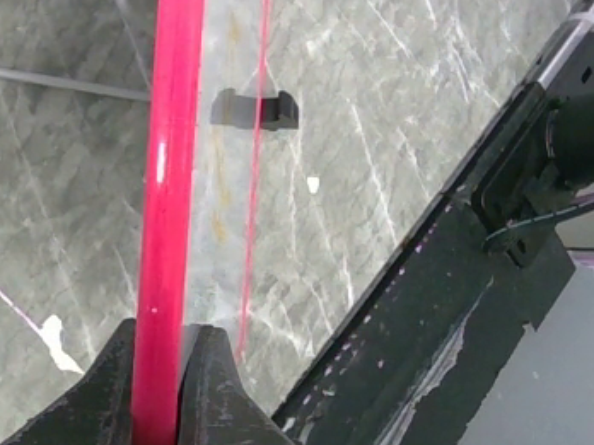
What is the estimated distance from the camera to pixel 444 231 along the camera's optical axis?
1.634ft

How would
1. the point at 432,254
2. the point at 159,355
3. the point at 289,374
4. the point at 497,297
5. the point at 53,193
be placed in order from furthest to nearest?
the point at 497,297 → the point at 432,254 → the point at 289,374 → the point at 53,193 → the point at 159,355

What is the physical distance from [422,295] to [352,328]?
0.191ft

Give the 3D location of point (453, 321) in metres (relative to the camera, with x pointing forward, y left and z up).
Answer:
(0.498, -0.101, -0.065)

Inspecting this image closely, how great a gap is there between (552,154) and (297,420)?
0.268 m

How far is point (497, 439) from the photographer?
0.520m

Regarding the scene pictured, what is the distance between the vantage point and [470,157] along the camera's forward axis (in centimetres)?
52.7

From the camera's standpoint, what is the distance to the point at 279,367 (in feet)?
1.374

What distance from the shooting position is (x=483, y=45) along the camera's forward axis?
21.10 inches

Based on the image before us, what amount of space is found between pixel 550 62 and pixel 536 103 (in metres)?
0.040

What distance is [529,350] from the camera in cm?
54.6

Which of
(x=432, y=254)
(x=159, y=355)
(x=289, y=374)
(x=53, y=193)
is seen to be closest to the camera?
(x=159, y=355)

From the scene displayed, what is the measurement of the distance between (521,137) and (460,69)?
0.215 feet

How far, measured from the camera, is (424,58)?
50.0cm

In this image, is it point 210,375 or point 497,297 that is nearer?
point 210,375

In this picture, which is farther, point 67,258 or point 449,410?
point 449,410

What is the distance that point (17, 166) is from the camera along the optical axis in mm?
335

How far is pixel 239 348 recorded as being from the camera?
39.6cm

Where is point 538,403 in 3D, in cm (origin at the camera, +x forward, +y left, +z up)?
(54.8, -17.1, -13.0)

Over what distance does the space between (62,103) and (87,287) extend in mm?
91

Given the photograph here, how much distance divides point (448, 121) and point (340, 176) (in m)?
0.102

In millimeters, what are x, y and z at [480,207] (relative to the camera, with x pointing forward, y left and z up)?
(513, -121, 10)

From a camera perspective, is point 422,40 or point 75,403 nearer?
point 75,403
